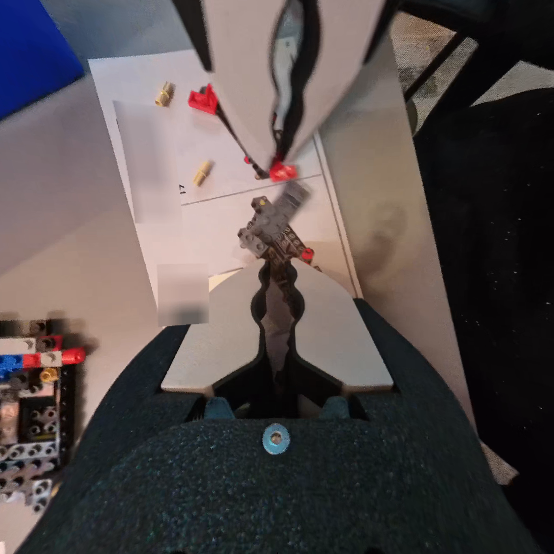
What's the depth to pixel (143, 293)? Tell me briefly. Roughly 14.0 centimeters from the viewpoint.
At what distance from the camera does pixel (525, 176) appear? Answer in a sentence. It's about 18.4 centimeters away.
ok so pixel (443, 100) and pixel (426, 22), which one is further away from the camera in this shot
Answer in a sentence. My answer is pixel (426, 22).
Find the depth of pixel (473, 130). Tell me briefly. Roughly 23.4 centimeters from the viewpoint.
Pixel (105, 248) and pixel (407, 153): which is further from the camera? Tell me briefly. Pixel (407, 153), by depth.
If you stretched a string from pixel (407, 153) straight to pixel (105, 248), how long would it be? Tell me briefly. About 21.0 centimeters.
